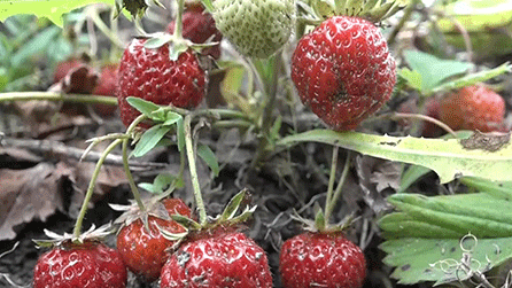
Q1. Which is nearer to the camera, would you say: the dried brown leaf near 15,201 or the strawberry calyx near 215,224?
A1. the strawberry calyx

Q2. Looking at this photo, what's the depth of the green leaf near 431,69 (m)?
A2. 0.340 m

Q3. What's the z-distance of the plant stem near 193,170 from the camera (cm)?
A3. 28.1 cm

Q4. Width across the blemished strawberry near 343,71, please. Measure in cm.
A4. 2.8 cm

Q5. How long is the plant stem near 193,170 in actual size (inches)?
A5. 1.1 in

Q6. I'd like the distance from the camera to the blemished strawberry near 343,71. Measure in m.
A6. 0.282 m

